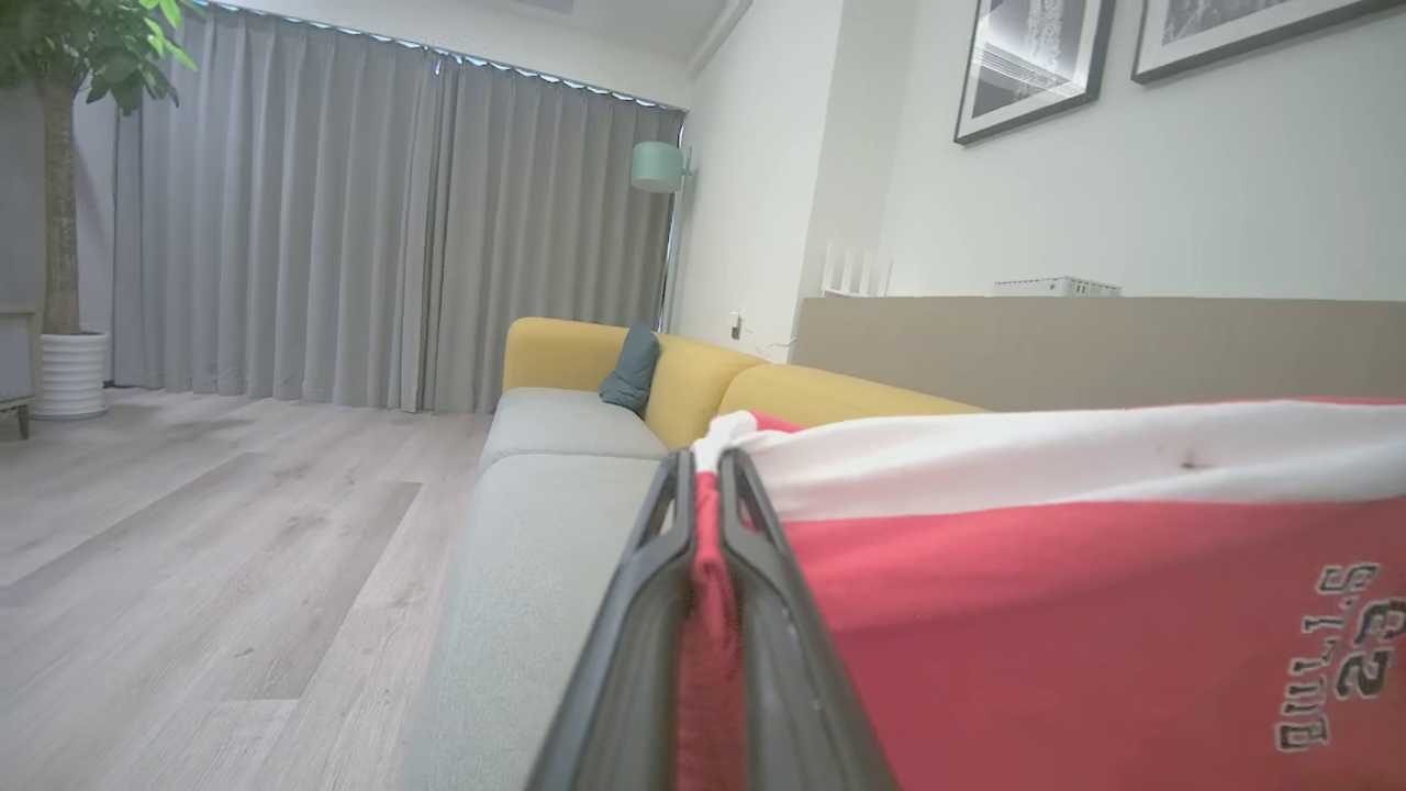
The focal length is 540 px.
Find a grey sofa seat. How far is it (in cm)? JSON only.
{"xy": [544, 432], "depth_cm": 167.5}
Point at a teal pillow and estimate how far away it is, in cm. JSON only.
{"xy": [627, 382], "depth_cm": 232.1}
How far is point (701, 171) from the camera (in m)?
3.013
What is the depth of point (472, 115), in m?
3.088
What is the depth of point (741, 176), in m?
2.380
